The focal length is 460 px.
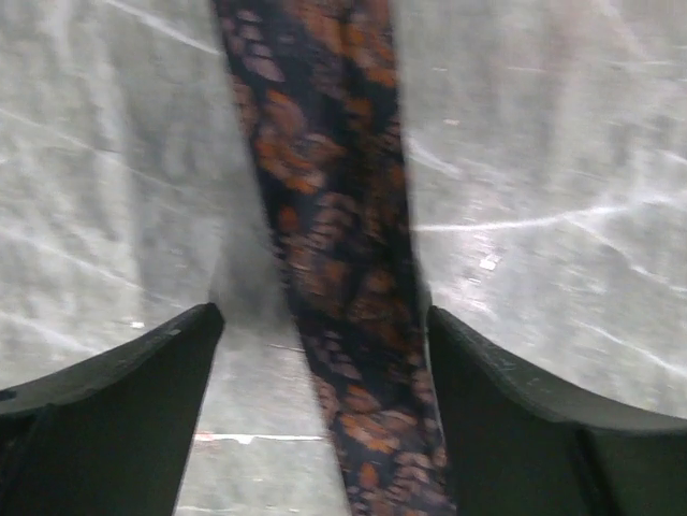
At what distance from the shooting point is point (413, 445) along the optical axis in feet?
0.55

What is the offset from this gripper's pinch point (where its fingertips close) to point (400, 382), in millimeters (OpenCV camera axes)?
(27, 24, 10)

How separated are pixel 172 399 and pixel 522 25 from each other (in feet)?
0.45

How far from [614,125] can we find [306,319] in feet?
0.37

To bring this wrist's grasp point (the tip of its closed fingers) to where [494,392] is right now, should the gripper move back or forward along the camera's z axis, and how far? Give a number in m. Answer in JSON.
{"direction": "back", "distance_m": 0.063}

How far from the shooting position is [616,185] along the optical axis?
14.5cm

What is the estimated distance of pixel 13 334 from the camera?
0.15 metres

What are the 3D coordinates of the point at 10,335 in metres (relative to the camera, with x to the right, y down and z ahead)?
(-0.111, 0.026, 0.152)

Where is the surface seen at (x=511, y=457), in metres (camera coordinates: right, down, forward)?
(0.028, 0.034, 0.078)

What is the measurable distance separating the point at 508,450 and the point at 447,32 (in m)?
0.11

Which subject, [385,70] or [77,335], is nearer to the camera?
[385,70]

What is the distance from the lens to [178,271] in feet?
0.48

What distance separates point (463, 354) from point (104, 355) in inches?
3.12

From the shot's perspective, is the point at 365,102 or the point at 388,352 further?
the point at 388,352

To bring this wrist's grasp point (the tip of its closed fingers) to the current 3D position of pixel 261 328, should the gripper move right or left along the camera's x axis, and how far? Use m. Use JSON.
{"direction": "left", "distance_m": 0.020}

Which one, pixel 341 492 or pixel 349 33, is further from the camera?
pixel 341 492

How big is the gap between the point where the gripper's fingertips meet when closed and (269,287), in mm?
19

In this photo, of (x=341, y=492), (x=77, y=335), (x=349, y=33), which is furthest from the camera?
(x=341, y=492)

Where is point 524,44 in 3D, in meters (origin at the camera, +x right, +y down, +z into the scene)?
(0.052, -0.061, 0.132)

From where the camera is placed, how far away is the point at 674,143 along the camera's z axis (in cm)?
14.2

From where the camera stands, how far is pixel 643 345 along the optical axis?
16.2 centimetres

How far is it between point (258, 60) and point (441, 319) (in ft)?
0.29

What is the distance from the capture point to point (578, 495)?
2.30 inches

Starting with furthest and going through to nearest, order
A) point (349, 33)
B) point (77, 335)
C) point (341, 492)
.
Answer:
point (341, 492) → point (77, 335) → point (349, 33)

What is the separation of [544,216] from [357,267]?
0.06 m

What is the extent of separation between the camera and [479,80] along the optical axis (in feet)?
0.44

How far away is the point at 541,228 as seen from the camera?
148mm
